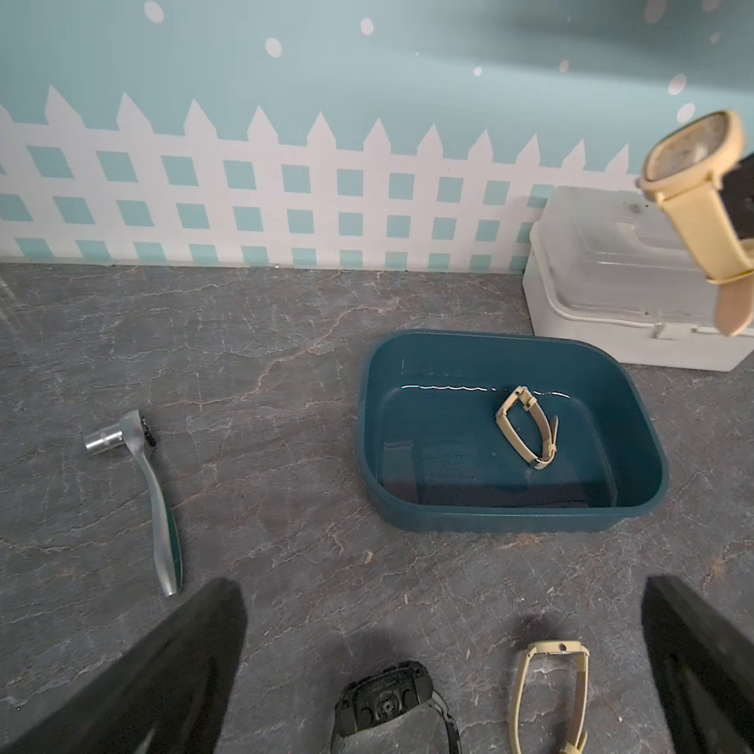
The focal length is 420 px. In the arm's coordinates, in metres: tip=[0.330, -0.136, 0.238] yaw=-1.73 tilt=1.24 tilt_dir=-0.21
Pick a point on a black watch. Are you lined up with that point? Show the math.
Black watch: at (374, 700)
Spot straight below the gripper: (391, 715)
Offset right in the picture ≈ -0.009 m
Offset up in the picture ≈ 0.007 m
Picture right, in the arm's axes = (cos(yaw), sin(yaw)) = (cos(-1.73), sin(-1.73)) = (-0.159, -0.987)
Picture up, in the arm's axes = (-sin(yaw), cos(yaw)) = (0.987, -0.159)
Move = offset right * picture right + offset up * picture up = -0.009 * (-0.159, -0.987) + 0.007 * (0.987, -0.159) = (0.008, 0.008) m
New position = tip + move = (0.330, -0.136) + (0.008, 0.008) = (0.338, -0.128) m
Length of the move = sqrt(0.008^2 + 0.008^2) = 0.011 m
Lined up (within 0.02 m)? 0.011 < 0.02, so yes
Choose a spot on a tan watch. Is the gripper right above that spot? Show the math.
Tan watch: at (688, 163)
Spot straight below the gripper: (391, 715)
Offset right in the picture ≈ 0.086 m
Offset up in the picture ≈ 0.125 m
Picture right, in the arm's axes = (cos(yaw), sin(yaw)) = (cos(-1.73), sin(-1.73)) = (-0.159, -0.987)
Picture up, in the arm's axes = (-sin(yaw), cos(yaw)) = (0.987, -0.159)
Move = offset right * picture right + offset up * picture up = 0.086 * (-0.159, -0.987) + 0.125 * (0.987, -0.159) = (0.110, -0.105) m
New position = tip + move = (0.330, -0.136) + (0.110, -0.105) = (0.440, -0.241) m
Length of the move = sqrt(0.110^2 + (-0.105)^2) = 0.152 m
Lined up (within 0.02 m)? 0.152 >= 0.02, so no
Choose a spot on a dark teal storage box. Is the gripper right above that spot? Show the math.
Dark teal storage box: at (445, 472)
Spot straight below the gripper: (391, 715)
Offset right in the picture ≈ 0.039 m
Offset up in the picture ≈ 0.163 m
Picture right, in the arm's axes = (cos(yaw), sin(yaw)) = (cos(-1.73), sin(-1.73)) = (-0.159, -0.987)
Picture up, in the arm's axes = (-sin(yaw), cos(yaw)) = (0.987, -0.159)
Move = offset right * picture right + offset up * picture up = 0.039 * (-0.159, -0.987) + 0.163 * (0.987, -0.159) = (0.155, -0.064) m
New position = tip + move = (0.330, -0.136) + (0.155, -0.064) = (0.485, -0.200) m
Length of the move = sqrt(0.155^2 + (-0.064)^2) = 0.168 m
Lined up (within 0.02 m)? 0.168 >= 0.02, so no
